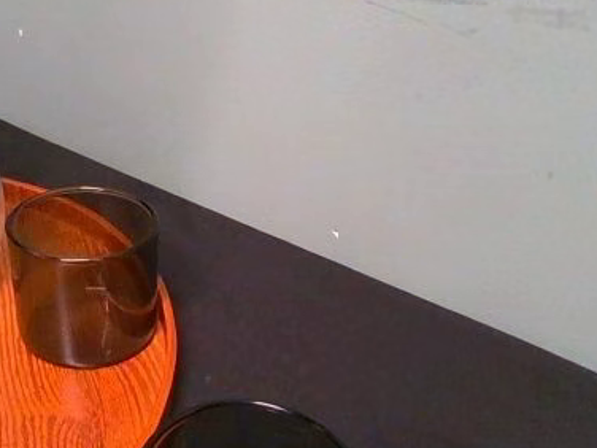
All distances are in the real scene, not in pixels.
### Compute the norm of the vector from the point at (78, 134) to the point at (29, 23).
3.6 inches.

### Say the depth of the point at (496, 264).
14.0 inches.

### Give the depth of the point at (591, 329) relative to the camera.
13.4 inches.

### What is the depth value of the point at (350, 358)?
12.5 inches.

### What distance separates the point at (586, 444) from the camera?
11.4 inches.

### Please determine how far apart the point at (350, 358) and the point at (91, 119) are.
11.3 inches.

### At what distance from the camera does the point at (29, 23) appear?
18.9 inches.

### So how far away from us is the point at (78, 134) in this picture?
19.4 inches.

